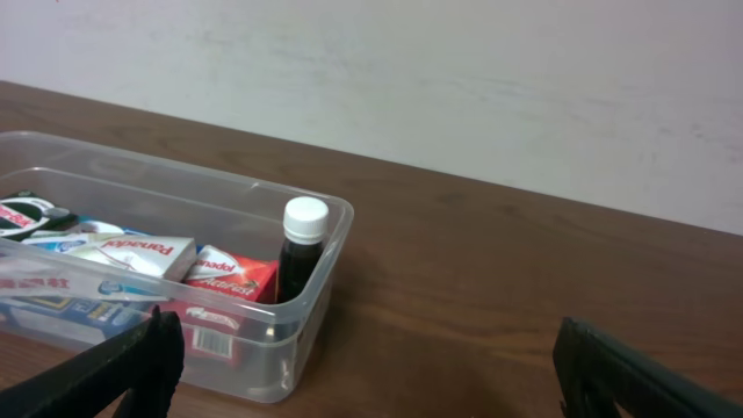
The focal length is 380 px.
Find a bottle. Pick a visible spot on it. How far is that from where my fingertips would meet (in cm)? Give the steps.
Where the fingertips would meet: pixel (367, 345), depth ≈ 9.5 cm
Bottle: pixel (305, 213), depth ≈ 25.0 cm
Ahead = object depth - fingertip depth = 25.0 - 9.5 = 15.5 cm
Right of the fingertips ≈ -4.1 cm
Down from the fingertips ≈ -3.1 cm
Distance = √(ahead² + right² + down²) = √(15.5² + (-4.1)² + (-3.1)²) = 16.3 cm
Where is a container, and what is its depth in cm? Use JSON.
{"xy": [160, 196], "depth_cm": 34.1}
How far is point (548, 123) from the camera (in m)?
0.553
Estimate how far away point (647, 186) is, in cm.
56.2
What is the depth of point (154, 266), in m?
0.267
